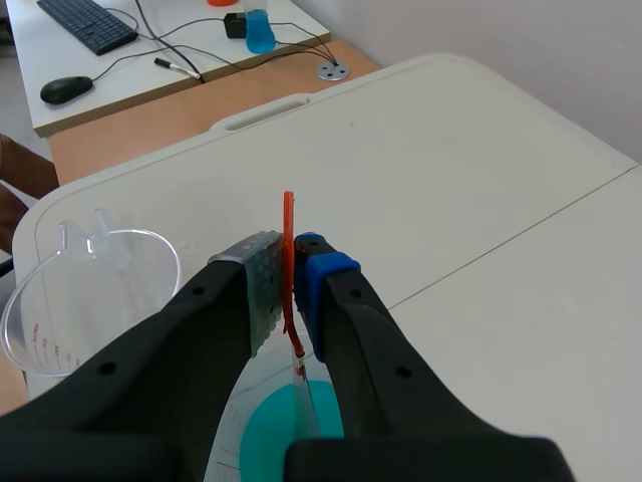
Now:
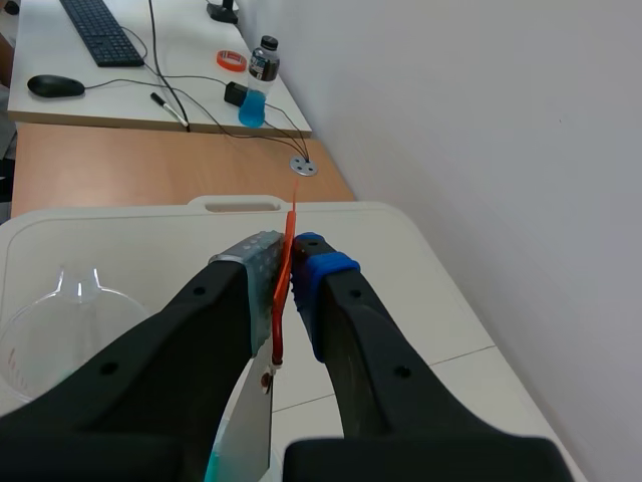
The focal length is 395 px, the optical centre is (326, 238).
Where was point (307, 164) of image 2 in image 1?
[336, 67]
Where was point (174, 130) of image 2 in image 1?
[189, 86]
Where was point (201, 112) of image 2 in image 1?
[209, 59]
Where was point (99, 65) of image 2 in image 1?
[98, 54]
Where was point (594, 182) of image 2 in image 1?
out of view
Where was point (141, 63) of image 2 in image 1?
[135, 35]
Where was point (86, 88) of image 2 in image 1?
[94, 80]
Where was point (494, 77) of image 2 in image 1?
out of view
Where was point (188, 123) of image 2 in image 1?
[199, 74]
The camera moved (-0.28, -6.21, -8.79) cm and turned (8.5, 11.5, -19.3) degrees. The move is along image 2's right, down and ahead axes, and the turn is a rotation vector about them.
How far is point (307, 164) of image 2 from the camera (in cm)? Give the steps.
Match in image 1: (336, 67)
Lens distortion: small
Without the rotation = (336, 67) rotated by (-8.5, -11.5, 19.3) degrees = (303, 131)
Shift in y = 131 - 164 = -33 px
Pixels from centre = 131 - 238 = -107 px
Depth = (focal length * move down - pixels from centre * move ahead) / shift = (395 * (-6.21) - (-107) * (-8.79)) / (-33) = (-2452.95 - 940.53) / (-33) = -3393.48 / (-33) = 102.8 cm
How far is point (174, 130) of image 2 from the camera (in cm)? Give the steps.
Match in image 1: (189, 86)
Lens distortion: small
Without the rotation = (189, 86) rotated by (-8.5, -11.5, 19.3) degrees = (157, 90)
Shift in y = 90 - 130 = -40 px
Pixels from centre = 90 - 238 = -148 px
Depth = (focal length * move down - pixels from centre * move ahead) / shift = (395 * (-6.21) - (-148) * (-8.79)) / (-40) = (-2452.95 - 1300.92) / (-40) = -3753.87 / (-40) = 93.8 cm
